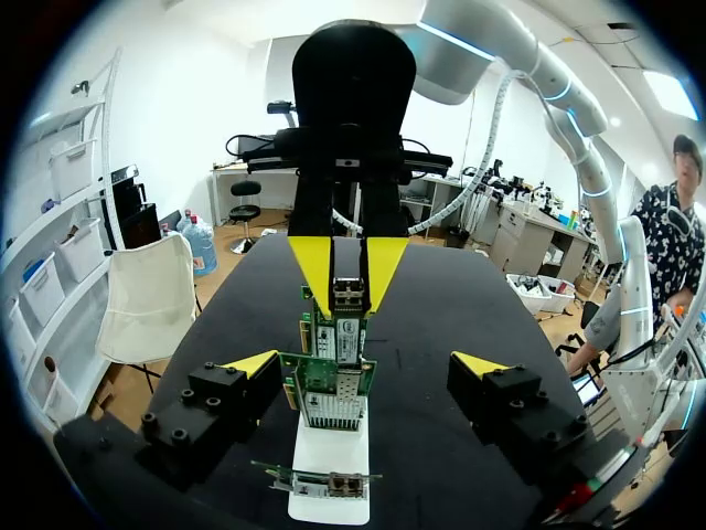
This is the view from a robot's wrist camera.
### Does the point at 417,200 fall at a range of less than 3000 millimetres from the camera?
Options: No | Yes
Yes

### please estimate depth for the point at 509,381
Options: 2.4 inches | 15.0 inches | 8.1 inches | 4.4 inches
2.4 inches

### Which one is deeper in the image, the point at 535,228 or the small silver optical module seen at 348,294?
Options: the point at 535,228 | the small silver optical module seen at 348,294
the point at 535,228

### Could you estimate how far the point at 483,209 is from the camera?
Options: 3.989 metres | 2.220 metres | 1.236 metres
2.220 metres

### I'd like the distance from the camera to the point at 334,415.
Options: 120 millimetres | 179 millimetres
179 millimetres

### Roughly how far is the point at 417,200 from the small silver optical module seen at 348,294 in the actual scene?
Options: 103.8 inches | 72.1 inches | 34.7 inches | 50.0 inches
103.8 inches

